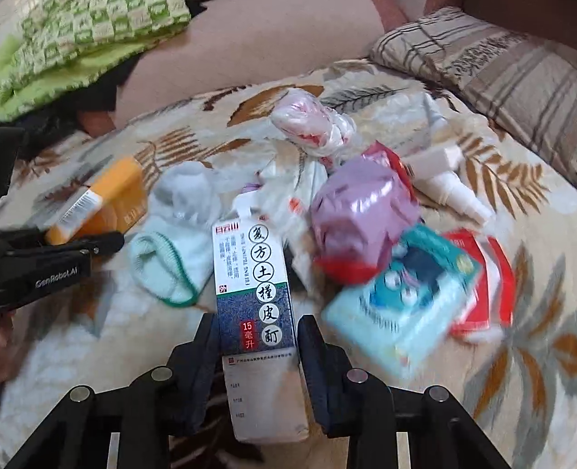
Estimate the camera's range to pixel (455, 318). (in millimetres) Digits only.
116
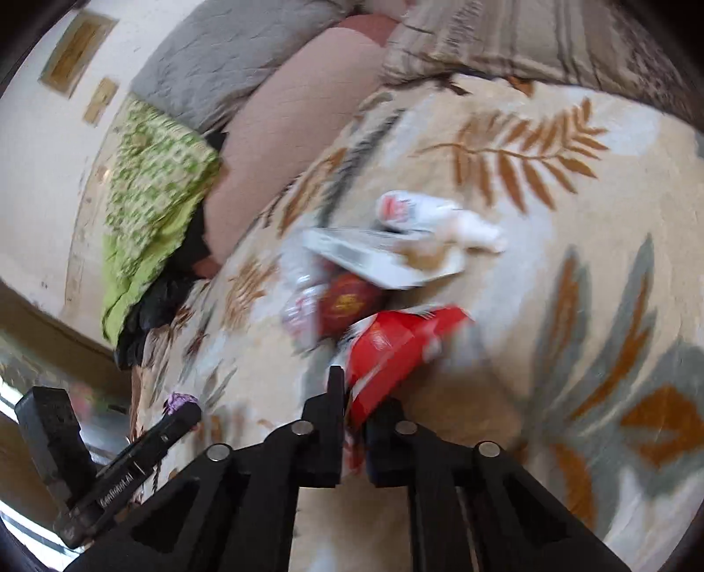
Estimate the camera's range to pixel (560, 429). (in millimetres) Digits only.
73
